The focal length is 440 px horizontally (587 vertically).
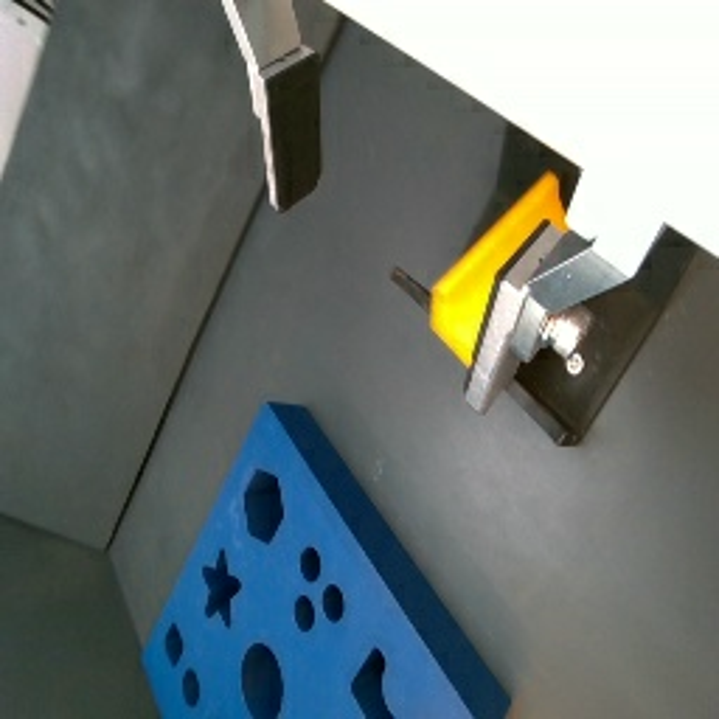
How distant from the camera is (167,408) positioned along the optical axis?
0.499 m

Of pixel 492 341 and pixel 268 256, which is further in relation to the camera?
pixel 268 256

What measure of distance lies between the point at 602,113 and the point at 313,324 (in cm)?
33.7

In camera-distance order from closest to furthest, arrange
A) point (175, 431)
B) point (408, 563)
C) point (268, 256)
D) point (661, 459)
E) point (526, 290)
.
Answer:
1. point (526, 290)
2. point (661, 459)
3. point (408, 563)
4. point (268, 256)
5. point (175, 431)

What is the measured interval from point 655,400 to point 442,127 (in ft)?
0.683

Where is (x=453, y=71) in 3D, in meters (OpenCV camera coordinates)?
(0.020, -0.042, 0.084)

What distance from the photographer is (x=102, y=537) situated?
0.525 m

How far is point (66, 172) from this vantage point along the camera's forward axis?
41.1 cm

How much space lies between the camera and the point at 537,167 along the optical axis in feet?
0.902

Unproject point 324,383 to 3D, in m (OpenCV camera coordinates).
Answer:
(-0.023, 0.013, 0.383)

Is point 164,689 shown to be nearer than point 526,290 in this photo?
No

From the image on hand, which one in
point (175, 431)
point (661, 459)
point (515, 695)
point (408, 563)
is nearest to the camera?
point (661, 459)

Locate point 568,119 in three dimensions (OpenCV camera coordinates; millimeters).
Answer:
(35, -29, 70)

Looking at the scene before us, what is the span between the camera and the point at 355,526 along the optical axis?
305mm

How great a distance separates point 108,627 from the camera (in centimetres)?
47.7

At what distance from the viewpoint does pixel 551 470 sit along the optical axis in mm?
279

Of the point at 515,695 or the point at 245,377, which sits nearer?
the point at 515,695

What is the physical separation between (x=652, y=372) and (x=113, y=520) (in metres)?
0.548

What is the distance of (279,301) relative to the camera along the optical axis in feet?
1.379

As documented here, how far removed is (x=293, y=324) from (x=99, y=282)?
8.16 inches

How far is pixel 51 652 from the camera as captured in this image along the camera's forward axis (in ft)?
1.442

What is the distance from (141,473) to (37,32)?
419 millimetres

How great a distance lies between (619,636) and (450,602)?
3.99 inches
